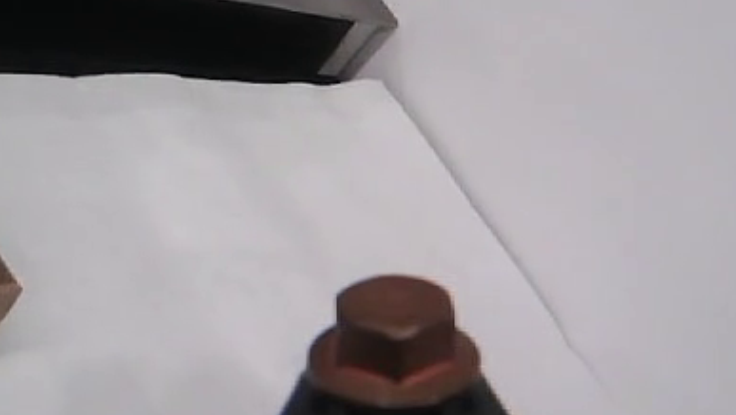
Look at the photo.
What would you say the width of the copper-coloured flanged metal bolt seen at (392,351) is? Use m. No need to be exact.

Approximately 0.02 metres.

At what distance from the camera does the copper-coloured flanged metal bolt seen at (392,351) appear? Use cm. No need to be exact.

Maybe 10 centimetres.

